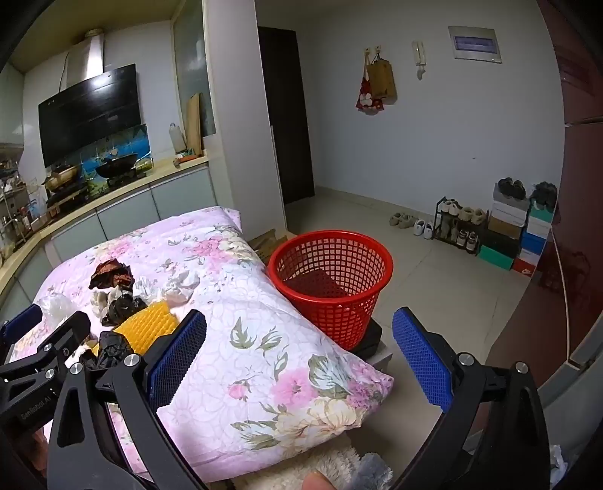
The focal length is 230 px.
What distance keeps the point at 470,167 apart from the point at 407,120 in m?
0.632

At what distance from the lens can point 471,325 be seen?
0.889 metres

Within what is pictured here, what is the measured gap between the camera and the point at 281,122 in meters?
2.146

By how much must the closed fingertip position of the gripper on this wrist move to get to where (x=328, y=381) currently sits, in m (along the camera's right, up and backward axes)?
(0.026, -0.089, -0.061)

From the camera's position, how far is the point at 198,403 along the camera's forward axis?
0.168 metres

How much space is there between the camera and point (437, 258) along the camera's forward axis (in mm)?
1388

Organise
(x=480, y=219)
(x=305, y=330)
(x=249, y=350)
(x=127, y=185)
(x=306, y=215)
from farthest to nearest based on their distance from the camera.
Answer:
(x=306, y=215), (x=480, y=219), (x=127, y=185), (x=305, y=330), (x=249, y=350)

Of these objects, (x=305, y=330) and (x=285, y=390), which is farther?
(x=305, y=330)

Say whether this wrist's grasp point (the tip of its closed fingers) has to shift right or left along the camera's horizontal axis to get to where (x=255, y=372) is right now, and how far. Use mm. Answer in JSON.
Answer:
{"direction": "left", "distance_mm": 45}

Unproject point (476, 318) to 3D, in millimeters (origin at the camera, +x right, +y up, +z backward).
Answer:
(934, -374, -918)

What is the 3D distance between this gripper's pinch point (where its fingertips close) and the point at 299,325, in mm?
137

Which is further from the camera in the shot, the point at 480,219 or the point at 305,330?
the point at 480,219

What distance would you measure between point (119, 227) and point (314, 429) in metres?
1.393

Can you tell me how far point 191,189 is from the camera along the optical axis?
50.11 inches

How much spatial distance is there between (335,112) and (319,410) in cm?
241.0

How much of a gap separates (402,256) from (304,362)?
1444 millimetres

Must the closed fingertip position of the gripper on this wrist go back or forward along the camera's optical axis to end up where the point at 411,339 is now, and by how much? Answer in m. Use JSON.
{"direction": "back", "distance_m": 0.043}

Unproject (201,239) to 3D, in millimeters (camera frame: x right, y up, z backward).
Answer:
(-211, 17, -470)

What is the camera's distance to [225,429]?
0.147 m

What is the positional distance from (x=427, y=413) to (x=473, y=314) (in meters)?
0.618

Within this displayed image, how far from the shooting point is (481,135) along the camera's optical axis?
1127mm

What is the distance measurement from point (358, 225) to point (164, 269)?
172.7cm

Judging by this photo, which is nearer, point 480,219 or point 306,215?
point 480,219

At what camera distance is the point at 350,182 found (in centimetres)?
232.8

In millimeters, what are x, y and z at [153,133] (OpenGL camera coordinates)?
(-1140, 889, -1381)

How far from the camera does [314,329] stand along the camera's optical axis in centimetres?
25.9

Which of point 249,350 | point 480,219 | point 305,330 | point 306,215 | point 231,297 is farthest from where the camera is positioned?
point 306,215
